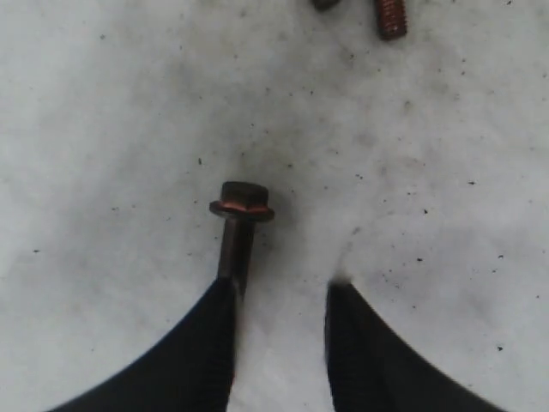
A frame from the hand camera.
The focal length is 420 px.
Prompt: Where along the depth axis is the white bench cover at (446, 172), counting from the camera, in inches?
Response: 6in from the camera.

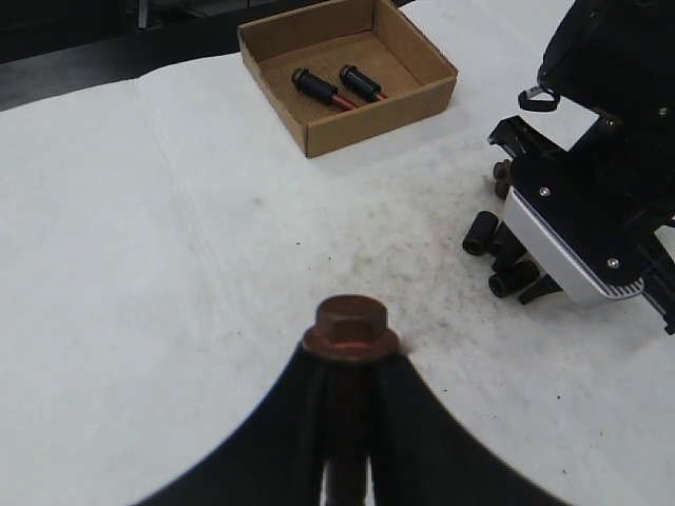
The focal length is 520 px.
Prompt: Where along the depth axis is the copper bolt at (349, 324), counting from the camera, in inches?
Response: 4in from the camera.

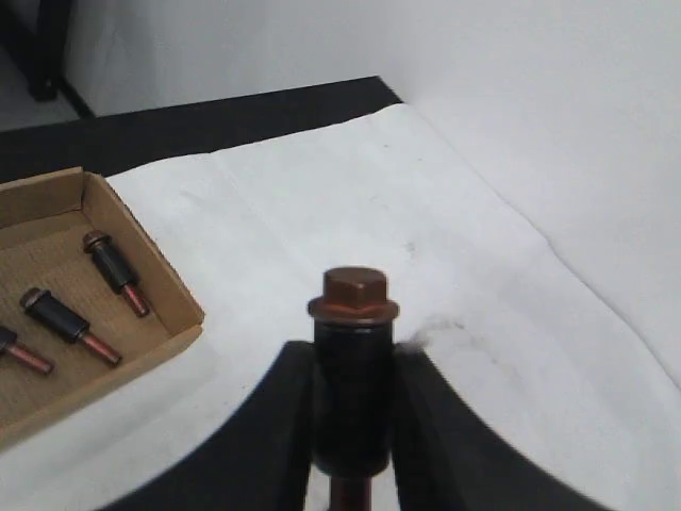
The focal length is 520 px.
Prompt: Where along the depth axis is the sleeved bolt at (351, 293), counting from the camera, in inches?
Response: 4in from the camera.

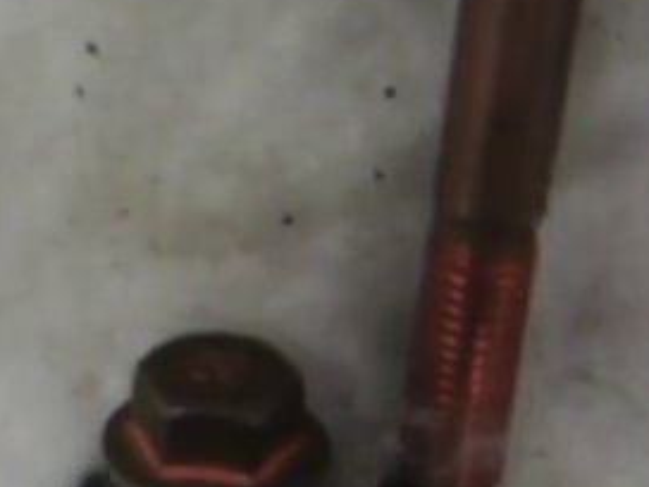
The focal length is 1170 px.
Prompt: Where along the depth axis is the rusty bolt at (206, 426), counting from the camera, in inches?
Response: 4in from the camera.

